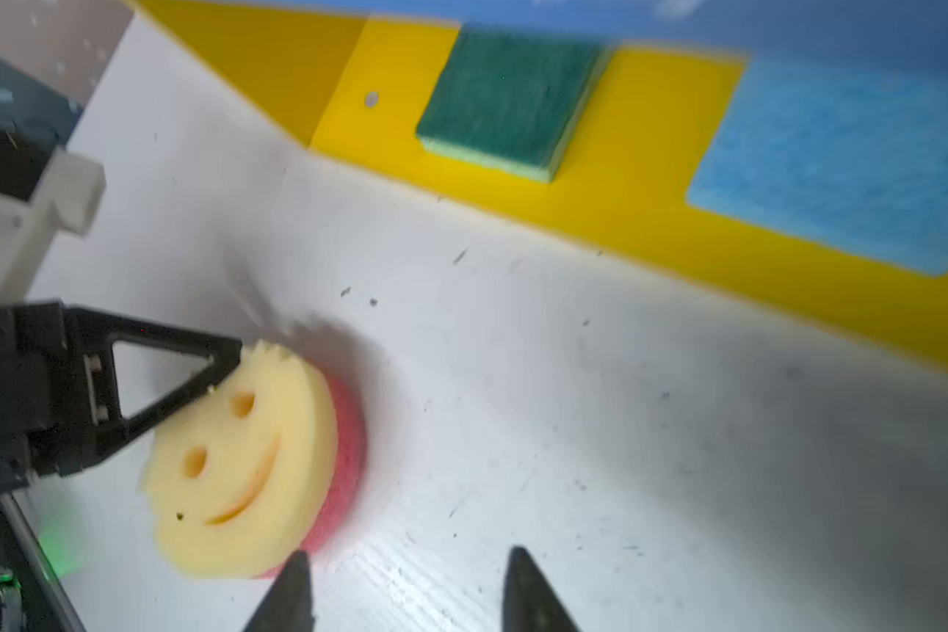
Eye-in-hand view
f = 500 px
If this image loads line by line from the bottom up, which of the green sponge at (511, 93) or the smiley sponge at (252, 473) appears on screen first? Format: JSON
=> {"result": "the smiley sponge"}
After mirroring the image top-to-bottom, which would appear higher, the green sponge at (511, 93) or the smiley sponge at (252, 473)? Format: JSON
=> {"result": "the smiley sponge"}
Going to the green sponge at (511, 93) after the smiley sponge at (252, 473), would the gripper head right or left? Format: JSON
=> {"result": "right"}
If I flick the smiley sponge at (252, 473) sideways toward whichever left-or-right border of the image is farthest, does it go right or left? Format: JSON
=> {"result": "right"}
